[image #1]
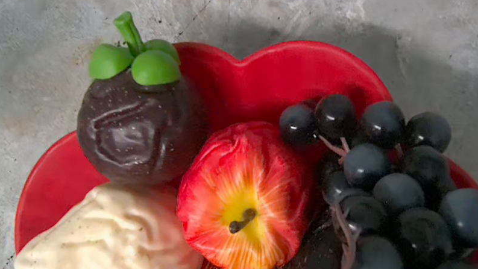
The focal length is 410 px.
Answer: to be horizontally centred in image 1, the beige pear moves right.
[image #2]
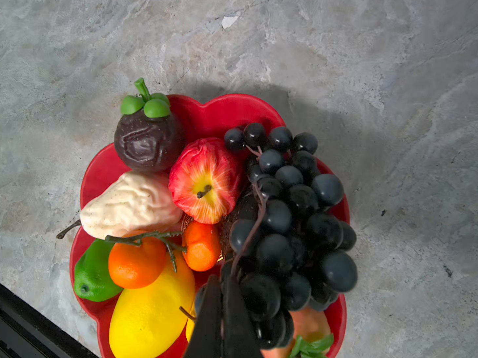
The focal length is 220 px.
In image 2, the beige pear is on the left.
